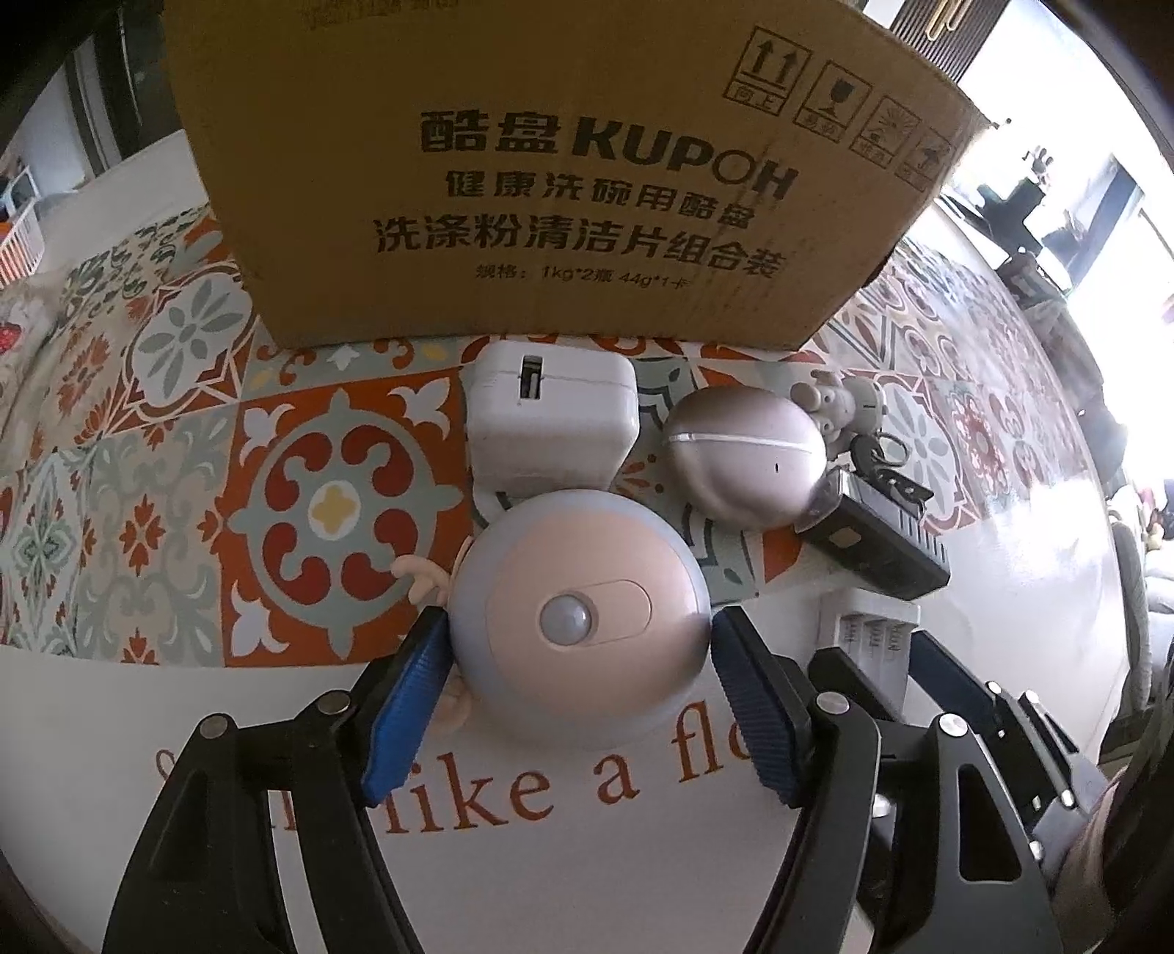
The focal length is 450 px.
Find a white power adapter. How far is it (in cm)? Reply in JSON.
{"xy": [551, 423], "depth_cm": 10.9}
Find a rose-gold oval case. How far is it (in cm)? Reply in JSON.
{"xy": [745, 456], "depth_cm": 13.7}
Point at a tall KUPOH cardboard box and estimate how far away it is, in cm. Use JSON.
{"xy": [558, 169], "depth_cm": 9.6}
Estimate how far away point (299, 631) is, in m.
0.12
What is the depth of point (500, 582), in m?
0.10
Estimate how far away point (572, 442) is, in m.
0.11
